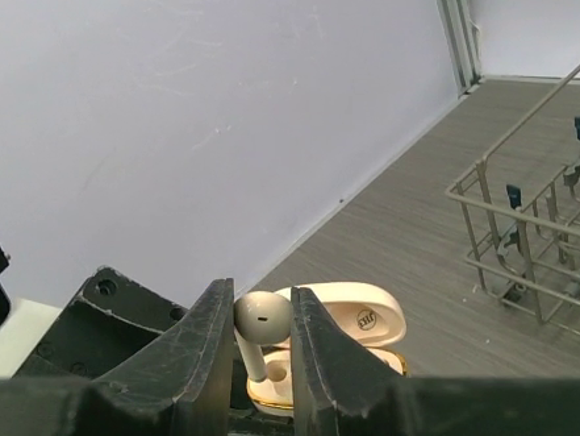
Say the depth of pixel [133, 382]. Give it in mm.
76 mm
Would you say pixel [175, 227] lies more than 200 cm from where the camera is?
no
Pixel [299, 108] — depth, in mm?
725 mm
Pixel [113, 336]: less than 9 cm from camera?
no
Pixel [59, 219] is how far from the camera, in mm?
579 mm
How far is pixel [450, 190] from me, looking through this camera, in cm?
40.8 cm
